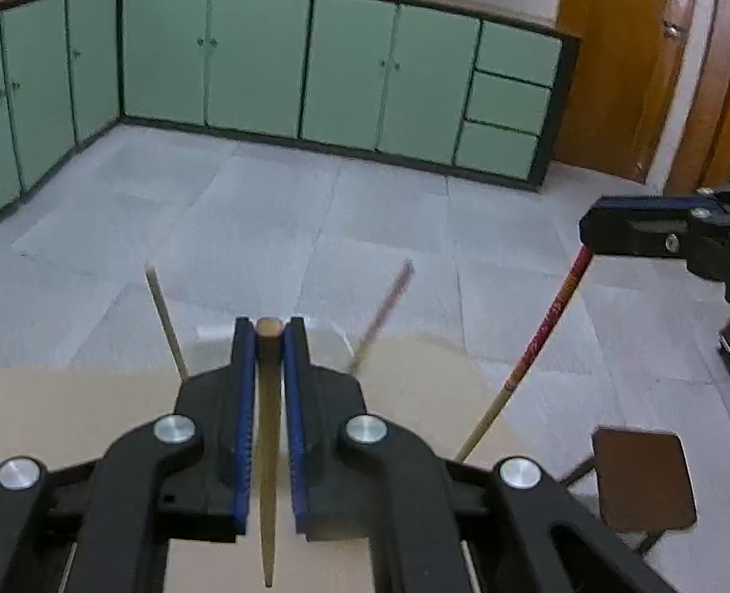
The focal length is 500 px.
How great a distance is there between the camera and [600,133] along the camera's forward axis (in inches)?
104.64

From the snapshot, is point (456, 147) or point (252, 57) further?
point (456, 147)

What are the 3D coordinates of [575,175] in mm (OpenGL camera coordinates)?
(1238, 636, -2653)

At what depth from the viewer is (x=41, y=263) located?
133.4cm

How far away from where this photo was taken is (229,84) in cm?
210.7

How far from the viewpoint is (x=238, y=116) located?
2.209 m

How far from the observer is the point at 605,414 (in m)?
1.294

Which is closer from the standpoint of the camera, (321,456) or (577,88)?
(321,456)

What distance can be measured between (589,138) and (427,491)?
3.090m

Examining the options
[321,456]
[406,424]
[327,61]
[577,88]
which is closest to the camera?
[321,456]

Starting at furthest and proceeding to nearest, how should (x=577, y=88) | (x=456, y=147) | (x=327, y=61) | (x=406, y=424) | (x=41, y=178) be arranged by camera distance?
(x=577, y=88) > (x=456, y=147) > (x=327, y=61) > (x=41, y=178) > (x=406, y=424)

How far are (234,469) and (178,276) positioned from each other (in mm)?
1463

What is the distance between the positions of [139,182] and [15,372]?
1.547 meters

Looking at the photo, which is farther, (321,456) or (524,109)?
(524,109)

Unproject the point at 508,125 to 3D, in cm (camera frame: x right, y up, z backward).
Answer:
(68.5, 75.0, -214.3)

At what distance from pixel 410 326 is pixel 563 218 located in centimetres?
116.5

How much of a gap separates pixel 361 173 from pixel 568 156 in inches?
55.52

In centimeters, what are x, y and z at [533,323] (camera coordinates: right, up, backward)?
(55.2, -10.1, -156.7)

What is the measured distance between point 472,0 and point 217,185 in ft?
5.438

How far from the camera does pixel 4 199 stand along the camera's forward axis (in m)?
1.437

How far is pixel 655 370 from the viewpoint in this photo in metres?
1.468

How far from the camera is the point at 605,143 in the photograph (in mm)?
2696

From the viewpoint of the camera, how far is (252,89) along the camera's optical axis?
212.1 centimetres
